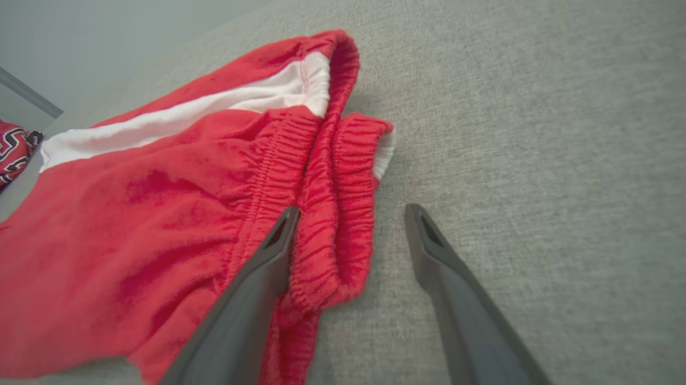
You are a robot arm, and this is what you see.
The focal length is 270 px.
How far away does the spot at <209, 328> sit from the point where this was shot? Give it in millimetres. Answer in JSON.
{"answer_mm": 60}
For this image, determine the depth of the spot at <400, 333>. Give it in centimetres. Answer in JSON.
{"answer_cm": 8.0}
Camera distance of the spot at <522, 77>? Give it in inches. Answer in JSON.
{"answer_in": 4.2}
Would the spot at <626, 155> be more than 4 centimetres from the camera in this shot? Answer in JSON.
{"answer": true}
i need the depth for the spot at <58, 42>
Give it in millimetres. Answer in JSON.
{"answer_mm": 664}
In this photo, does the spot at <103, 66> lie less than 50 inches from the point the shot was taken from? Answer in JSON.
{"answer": true}
